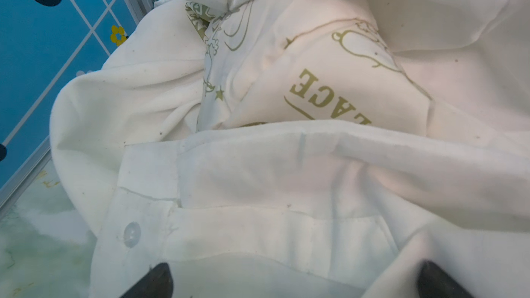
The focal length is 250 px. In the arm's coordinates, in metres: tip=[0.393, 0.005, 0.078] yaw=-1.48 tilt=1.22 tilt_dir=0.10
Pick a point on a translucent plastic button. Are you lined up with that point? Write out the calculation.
Translucent plastic button: pixel (131, 234)
Where the gripper would land if lowered straight down: (292, 283)
Offset right in the image ~ -0.086 m
Offset up in the image ~ 0.028 m
Image right, in the arm's axes = (cos(yaw), sin(yaw)) = (cos(-1.48), sin(-1.48)) = (0.091, -0.996)
Image up, in the arm's axes = (-sin(yaw), cos(yaw)) = (0.996, 0.091)
Move = offset right * image right + offset up * image up = -0.086 * (0.091, -0.996) + 0.028 * (0.996, 0.091) = (0.020, 0.088) m
Goal = tip + move = (0.393, 0.005) + (0.020, 0.088) = (0.413, 0.093) m
Distance to move = sqrt(0.020**2 + 0.088**2) = 0.090 m
Lined up (within 0.02 m)? 0.090 >= 0.02, so no
